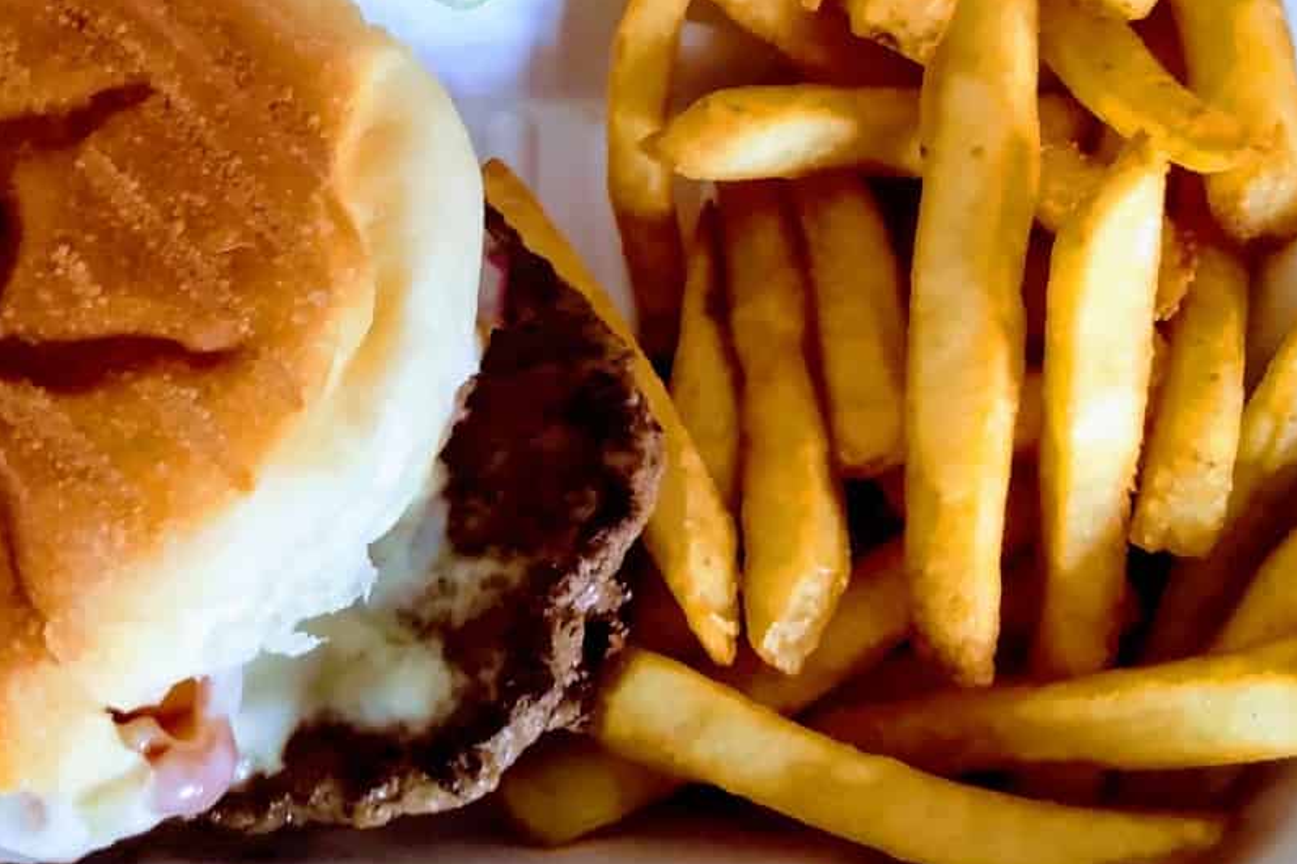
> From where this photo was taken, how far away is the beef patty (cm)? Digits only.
31.4
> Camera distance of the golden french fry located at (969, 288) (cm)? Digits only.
30.7
